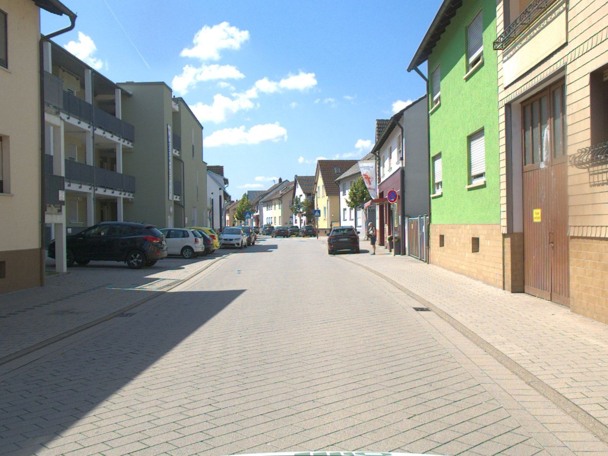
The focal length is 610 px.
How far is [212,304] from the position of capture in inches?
507

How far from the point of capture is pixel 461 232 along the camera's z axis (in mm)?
17736

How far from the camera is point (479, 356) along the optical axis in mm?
7396

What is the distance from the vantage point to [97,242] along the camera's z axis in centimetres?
2282

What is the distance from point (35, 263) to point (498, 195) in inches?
462

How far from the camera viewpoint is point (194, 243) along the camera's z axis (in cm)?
3067

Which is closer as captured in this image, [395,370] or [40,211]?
[395,370]

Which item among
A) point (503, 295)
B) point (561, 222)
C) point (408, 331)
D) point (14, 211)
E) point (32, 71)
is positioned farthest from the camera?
point (32, 71)

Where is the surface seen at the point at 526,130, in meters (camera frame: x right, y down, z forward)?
(4.81, -2.00, 13.19)

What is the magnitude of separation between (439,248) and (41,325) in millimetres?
13883

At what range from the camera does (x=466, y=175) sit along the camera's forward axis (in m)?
17.2

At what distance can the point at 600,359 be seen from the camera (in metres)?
6.79

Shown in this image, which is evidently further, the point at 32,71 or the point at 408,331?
the point at 32,71

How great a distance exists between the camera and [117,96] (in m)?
36.7

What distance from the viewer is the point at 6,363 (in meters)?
7.63

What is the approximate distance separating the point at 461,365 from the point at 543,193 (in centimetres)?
639

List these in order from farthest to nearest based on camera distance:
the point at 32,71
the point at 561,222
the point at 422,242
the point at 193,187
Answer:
the point at 193,187 → the point at 422,242 → the point at 32,71 → the point at 561,222

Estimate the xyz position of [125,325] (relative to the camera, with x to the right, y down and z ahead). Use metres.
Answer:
(-3.05, 1.58, 10.50)

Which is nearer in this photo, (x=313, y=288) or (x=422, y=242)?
(x=313, y=288)

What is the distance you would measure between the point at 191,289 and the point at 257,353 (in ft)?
29.8

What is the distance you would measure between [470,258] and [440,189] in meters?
5.27

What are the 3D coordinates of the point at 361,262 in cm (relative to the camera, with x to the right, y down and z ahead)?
(242, 140, 2582)

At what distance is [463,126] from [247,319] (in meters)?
9.80
